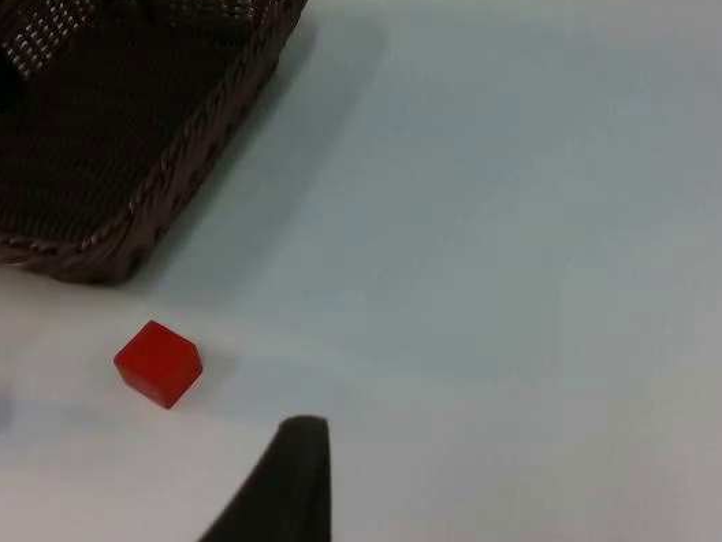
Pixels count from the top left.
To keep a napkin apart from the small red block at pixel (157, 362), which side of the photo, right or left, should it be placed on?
right
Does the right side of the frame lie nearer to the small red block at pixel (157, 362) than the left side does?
no
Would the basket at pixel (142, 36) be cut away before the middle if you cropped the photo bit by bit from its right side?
no
